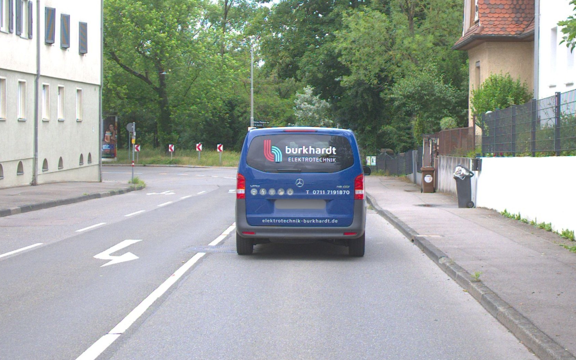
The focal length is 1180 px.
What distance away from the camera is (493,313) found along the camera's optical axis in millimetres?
11608

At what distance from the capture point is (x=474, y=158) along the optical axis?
111 feet

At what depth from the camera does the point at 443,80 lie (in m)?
45.8

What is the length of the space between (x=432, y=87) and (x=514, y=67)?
8111 mm

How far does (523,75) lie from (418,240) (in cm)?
1905

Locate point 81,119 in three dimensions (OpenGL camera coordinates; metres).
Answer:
(-9.08, 2.63, -51.76)

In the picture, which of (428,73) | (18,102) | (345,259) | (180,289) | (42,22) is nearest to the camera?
(180,289)

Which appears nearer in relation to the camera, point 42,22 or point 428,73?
point 42,22

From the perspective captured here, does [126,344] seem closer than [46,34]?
Yes

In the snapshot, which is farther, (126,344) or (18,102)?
(18,102)

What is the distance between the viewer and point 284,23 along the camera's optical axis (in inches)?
2540

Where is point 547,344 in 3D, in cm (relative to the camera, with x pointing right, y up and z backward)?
(203, -128, -922)

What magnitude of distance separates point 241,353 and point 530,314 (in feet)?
10.3

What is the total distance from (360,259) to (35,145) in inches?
1141

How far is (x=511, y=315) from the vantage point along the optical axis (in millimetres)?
10939

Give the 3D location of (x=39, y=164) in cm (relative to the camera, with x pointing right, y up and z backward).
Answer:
(-937, 59, -4448)

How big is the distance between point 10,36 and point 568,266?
28.5 m

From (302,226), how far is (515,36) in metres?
23.2

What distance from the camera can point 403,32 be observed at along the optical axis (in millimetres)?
50678

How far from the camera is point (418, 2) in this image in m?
50.2

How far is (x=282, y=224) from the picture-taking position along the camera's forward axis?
15974mm

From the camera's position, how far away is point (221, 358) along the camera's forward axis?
880 cm

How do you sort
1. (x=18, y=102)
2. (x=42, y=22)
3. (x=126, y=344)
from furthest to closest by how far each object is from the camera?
1. (x=42, y=22)
2. (x=18, y=102)
3. (x=126, y=344)
